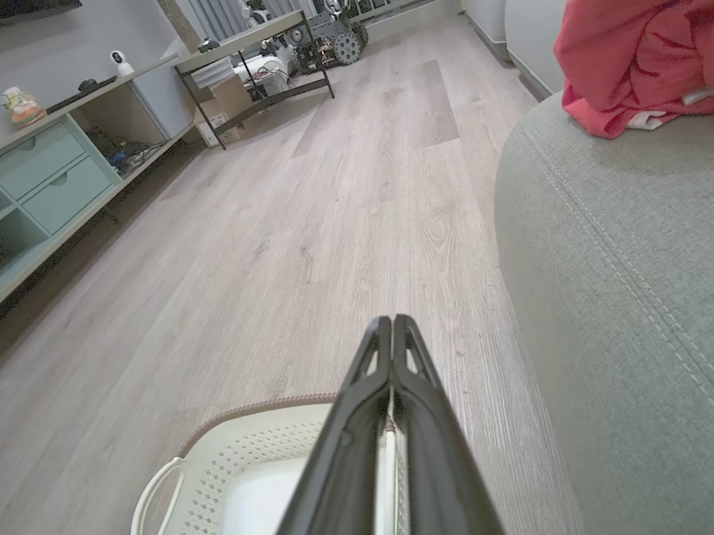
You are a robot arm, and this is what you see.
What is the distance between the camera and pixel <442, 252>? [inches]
Maybe 33.5 inches.
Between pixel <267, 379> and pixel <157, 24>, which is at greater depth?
My answer is pixel <157, 24>.
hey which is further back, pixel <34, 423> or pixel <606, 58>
Pixel <34, 423> is further away.
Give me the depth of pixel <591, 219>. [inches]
Estimated at 10.8 inches.
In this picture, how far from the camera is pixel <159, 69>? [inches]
It's about 83.9 inches away.
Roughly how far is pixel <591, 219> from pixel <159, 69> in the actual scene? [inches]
Somewhere around 97.8 inches.
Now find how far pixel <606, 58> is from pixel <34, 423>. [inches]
I'd say 52.2 inches.
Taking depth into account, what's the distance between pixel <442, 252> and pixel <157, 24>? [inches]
Around 118.3 inches, point to point.
